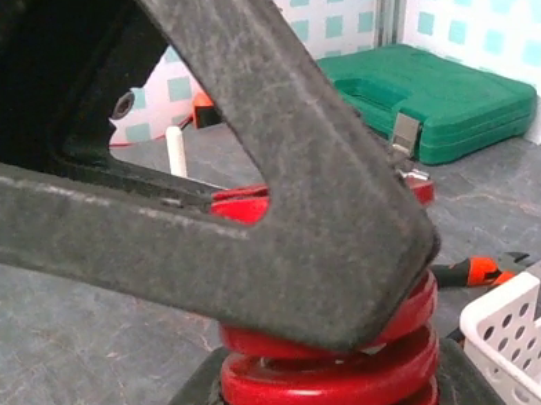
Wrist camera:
### I need to know which is nearer the camera, pixel (189, 317) or pixel (519, 389).
pixel (519, 389)

### Depth of pixel (429, 19) from the viewer?
roughly 72.1 centimetres

### I want the depth gap: how far behind pixel (218, 382) is pixel (6, 276)?
roughly 34.5 centimetres

### How far from the camera would you say pixel (359, 70) is?
roughly 65.7 centimetres

### What's the range from the camera to pixel (442, 398)?
roughly 7.2 centimetres

### Pixel (429, 19) to pixel (6, 276), how far?
roughly 60.1 centimetres

### Measure pixel (218, 382) to pixel (359, 70), straight line.
roughly 62.2 centimetres

